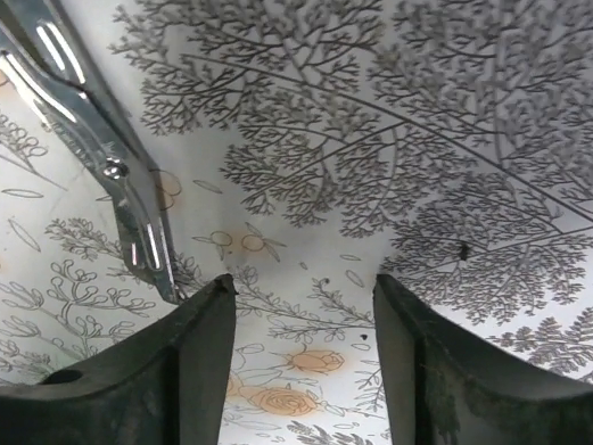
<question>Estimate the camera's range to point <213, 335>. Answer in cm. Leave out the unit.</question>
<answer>11.5</answer>
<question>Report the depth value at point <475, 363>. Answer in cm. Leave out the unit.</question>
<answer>7.8</answer>
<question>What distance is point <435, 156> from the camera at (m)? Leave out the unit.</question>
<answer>0.115</answer>
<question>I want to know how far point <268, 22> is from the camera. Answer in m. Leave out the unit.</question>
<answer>0.096</answer>
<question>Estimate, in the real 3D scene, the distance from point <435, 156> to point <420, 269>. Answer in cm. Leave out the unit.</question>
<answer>4.1</answer>
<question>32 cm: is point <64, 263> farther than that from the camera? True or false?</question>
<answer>False</answer>
